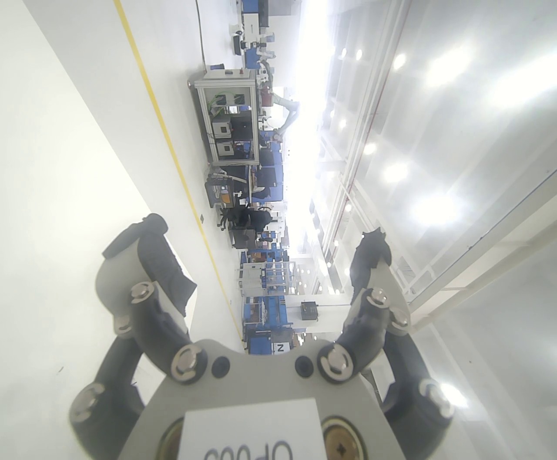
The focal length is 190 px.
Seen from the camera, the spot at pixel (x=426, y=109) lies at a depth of 4.45 m.
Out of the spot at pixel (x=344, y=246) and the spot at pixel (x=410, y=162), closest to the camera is the spot at pixel (x=410, y=162).
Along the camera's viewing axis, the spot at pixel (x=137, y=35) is 1.60 m out.
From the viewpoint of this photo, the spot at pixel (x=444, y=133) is 4.13 m away.
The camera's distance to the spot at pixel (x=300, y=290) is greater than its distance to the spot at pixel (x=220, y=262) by 3.55 m.
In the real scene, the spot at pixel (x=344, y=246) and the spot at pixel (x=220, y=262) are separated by 5.34 m, point to point.
